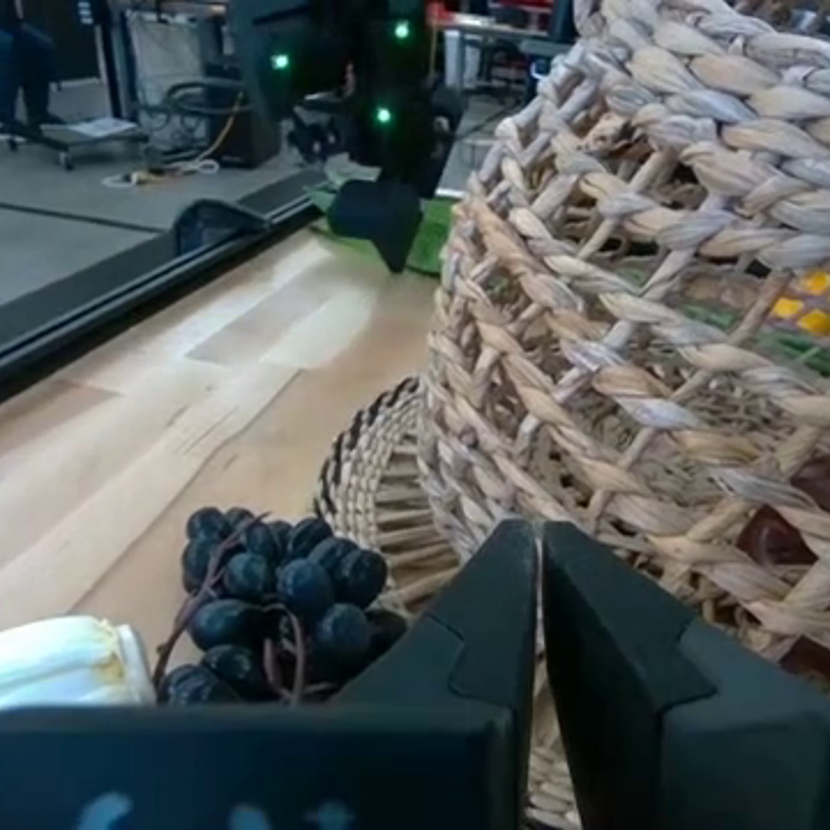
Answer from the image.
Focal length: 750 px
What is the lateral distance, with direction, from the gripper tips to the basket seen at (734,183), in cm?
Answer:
right: 3.9 cm
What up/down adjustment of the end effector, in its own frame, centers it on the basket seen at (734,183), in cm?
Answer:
up: 5.0 cm
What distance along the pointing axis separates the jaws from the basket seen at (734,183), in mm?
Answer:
52 mm
